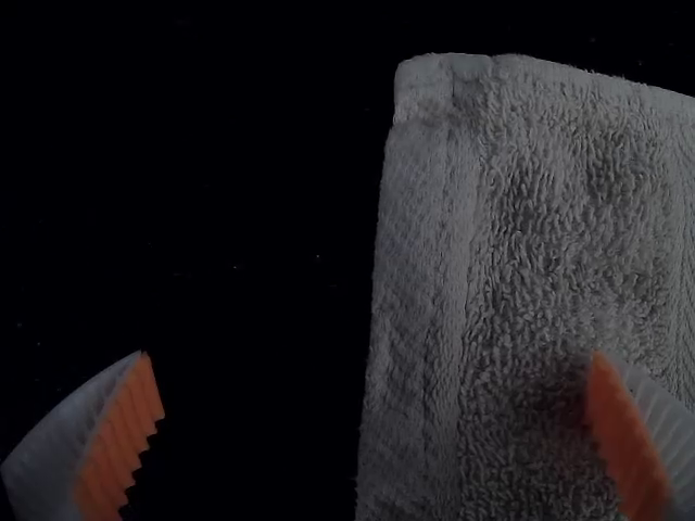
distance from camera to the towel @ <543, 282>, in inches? 4.6
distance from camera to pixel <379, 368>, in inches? 4.5
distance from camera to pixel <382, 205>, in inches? 4.7
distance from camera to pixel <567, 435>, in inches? 4.5
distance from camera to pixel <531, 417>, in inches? 4.5
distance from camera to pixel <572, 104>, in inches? 4.8
